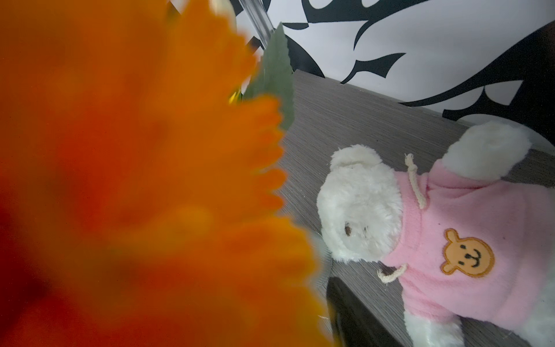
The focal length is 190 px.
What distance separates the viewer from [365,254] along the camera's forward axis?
21.0 cm

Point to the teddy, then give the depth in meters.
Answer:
(360, 210), 0.207 meters

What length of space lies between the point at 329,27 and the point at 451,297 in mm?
406

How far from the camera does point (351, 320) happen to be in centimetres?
6.9

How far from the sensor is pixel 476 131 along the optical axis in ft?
0.551

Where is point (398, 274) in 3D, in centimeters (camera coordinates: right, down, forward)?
(14.3, 10.1, 21.1)

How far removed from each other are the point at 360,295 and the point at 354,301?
0.236 m

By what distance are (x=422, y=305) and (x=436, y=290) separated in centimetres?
2.2

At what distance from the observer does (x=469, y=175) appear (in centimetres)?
17.5

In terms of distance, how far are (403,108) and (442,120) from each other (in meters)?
0.061

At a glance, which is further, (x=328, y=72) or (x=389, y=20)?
(x=328, y=72)

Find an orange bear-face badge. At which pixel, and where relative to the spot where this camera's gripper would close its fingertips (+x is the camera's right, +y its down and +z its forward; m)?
(467,256), offset (0.172, 0.015, 0.071)

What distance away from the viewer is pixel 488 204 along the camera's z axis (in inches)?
6.48

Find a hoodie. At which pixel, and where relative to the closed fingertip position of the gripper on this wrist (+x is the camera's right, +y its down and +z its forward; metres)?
(480, 210), offset (0.182, -0.023, 0.070)

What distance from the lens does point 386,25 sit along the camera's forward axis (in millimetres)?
281

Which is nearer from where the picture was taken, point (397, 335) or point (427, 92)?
point (397, 335)

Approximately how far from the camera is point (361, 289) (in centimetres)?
26.3

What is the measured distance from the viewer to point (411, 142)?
12.14 inches

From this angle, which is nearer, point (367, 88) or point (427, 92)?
point (427, 92)

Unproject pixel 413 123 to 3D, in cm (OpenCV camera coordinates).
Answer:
(24.0, -7.8, 31.8)
